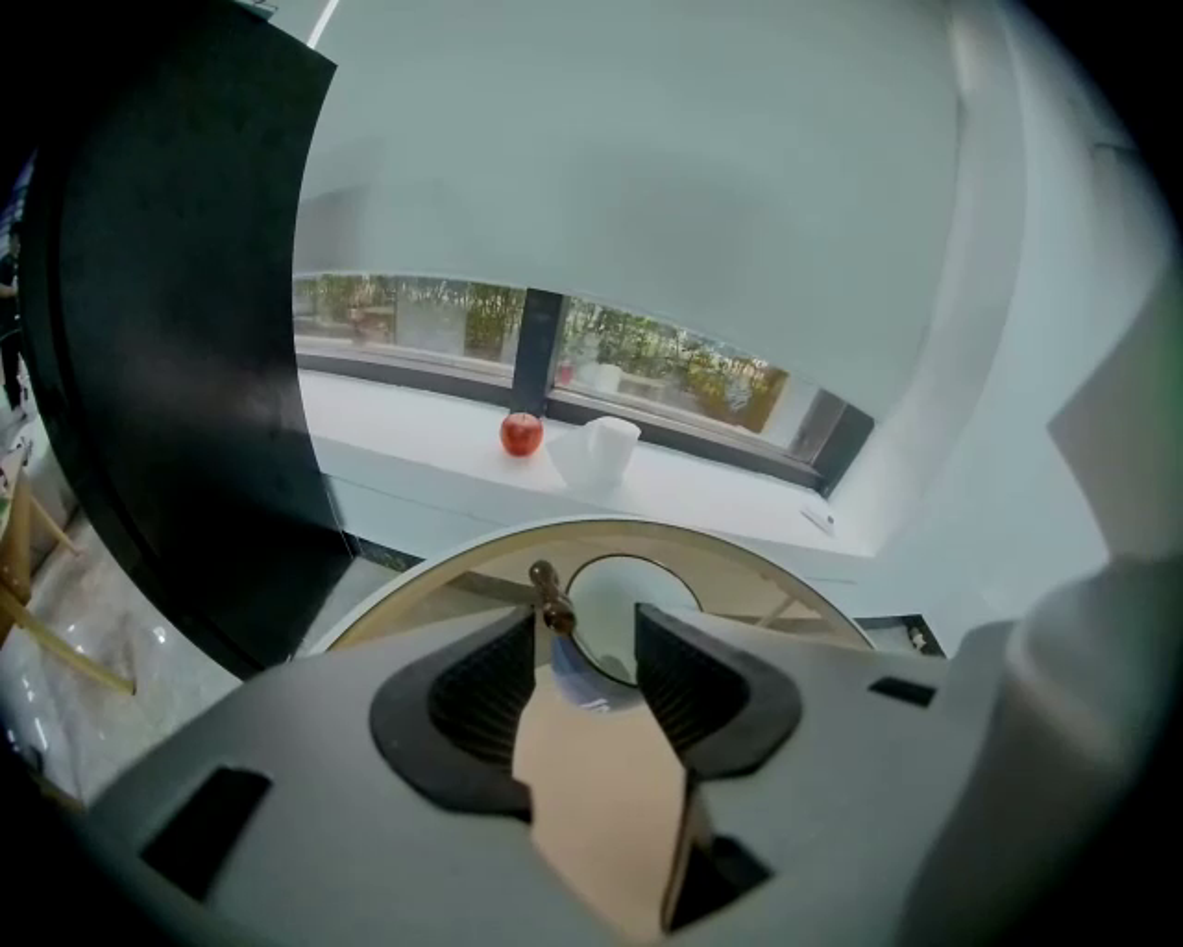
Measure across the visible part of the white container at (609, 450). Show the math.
Physical size: about 12.1 cm
Opposite edges: (612, 417), (612, 483)
Size in the image = 483 - 417 = 66 px
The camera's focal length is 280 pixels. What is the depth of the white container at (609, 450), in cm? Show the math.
Distance from the camera = focal length * physical size / size in the image = 280 * 12.1 / 66 = 51.3 cm
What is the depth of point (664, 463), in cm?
63.4
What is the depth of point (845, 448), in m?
0.660
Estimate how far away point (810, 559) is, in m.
0.511
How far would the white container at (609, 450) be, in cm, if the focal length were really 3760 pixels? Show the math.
Distance from the camera = focal length * physical size / size in the image = 3760 * 12.1 / 66 = 689.3 cm
